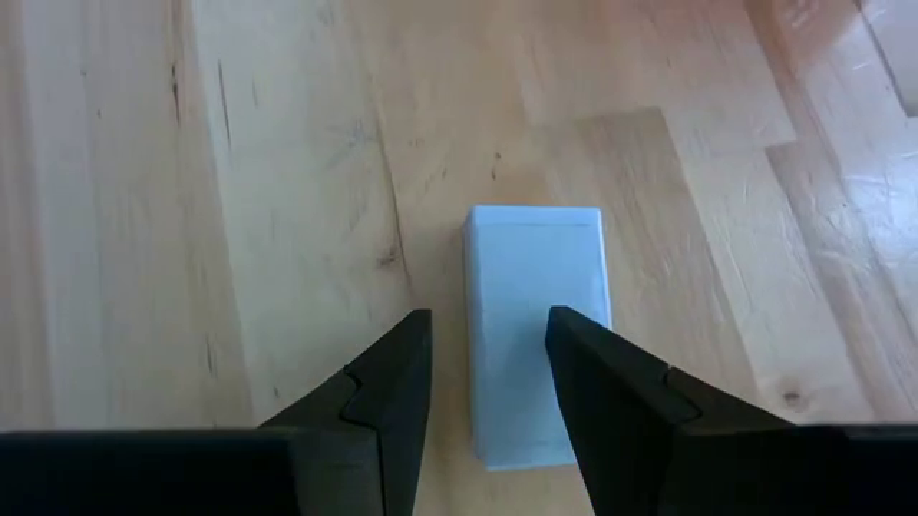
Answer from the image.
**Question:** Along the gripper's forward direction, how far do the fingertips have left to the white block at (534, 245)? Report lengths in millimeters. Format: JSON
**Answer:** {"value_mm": 8}

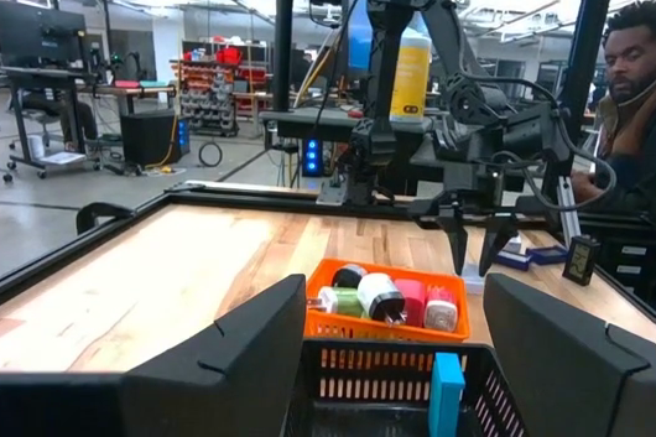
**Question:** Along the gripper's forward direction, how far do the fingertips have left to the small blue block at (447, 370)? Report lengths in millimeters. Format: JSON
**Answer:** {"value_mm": 127}

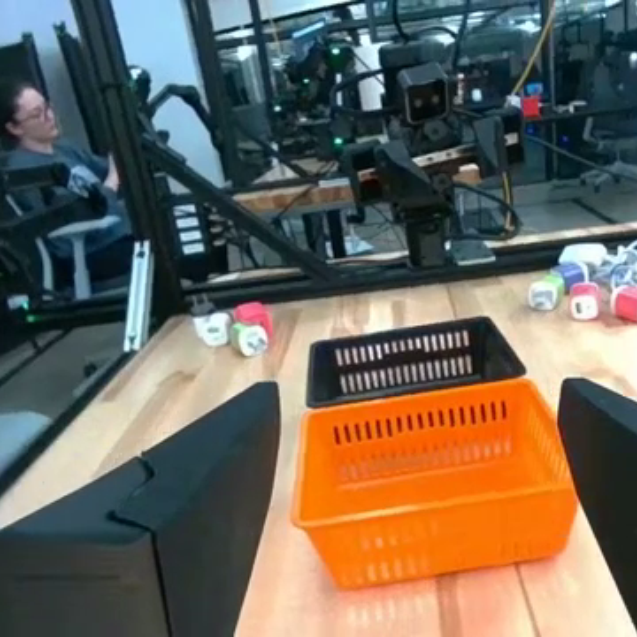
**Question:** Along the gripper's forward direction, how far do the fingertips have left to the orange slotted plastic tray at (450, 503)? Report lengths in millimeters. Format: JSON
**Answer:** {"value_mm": 134}

